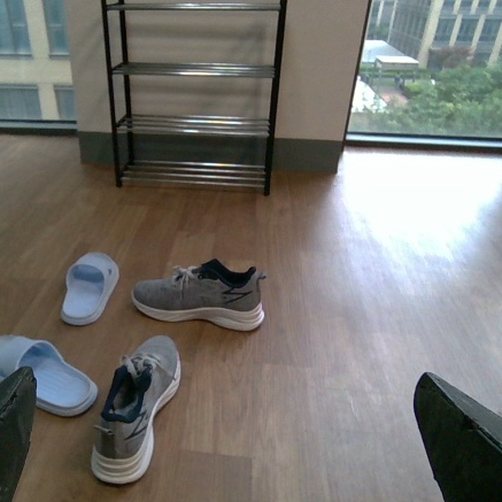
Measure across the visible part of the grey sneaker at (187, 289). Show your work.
Physical span ≈ 24.3 cm
Edges: (138, 283), (260, 299)
Apparent span = √((260 − 138)² + (299 − 283)²) = 123 px
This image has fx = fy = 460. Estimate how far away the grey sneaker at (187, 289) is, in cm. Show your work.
Distance = focal length × physical span ÷ apparent span = 460 × 24.3 ÷ 123 = 90.9 cm
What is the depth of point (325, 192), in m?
1.500
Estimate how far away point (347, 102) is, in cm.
151.6
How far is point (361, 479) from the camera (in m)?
0.629
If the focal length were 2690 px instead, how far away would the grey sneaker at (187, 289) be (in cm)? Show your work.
Distance = focal length × physical span ÷ apparent span = 2690 × 24.3 ÷ 123 = 531.4 cm
